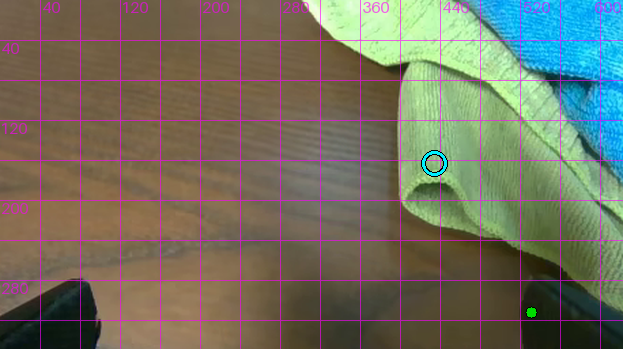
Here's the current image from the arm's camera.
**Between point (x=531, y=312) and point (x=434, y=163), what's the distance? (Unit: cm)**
9.1

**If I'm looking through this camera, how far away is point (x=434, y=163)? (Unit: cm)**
17.9

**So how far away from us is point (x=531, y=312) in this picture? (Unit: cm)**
9.5

